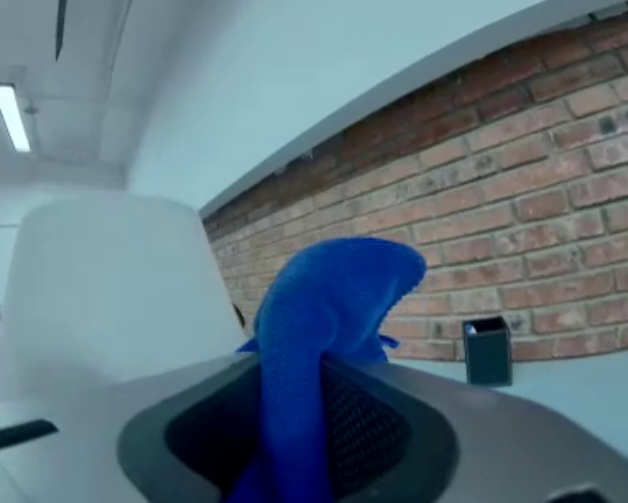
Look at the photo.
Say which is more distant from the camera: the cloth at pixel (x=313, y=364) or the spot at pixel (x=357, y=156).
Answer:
The spot at pixel (x=357, y=156).
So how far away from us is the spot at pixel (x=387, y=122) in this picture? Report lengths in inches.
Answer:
~25.1 in.
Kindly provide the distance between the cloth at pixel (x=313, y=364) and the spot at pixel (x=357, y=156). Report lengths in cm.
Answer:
~71.4 cm.
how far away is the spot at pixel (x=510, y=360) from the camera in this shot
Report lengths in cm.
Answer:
~39.9 cm.
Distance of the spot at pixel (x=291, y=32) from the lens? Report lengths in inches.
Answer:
~25.8 in.
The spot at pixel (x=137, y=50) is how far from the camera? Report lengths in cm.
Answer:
~150.2 cm.
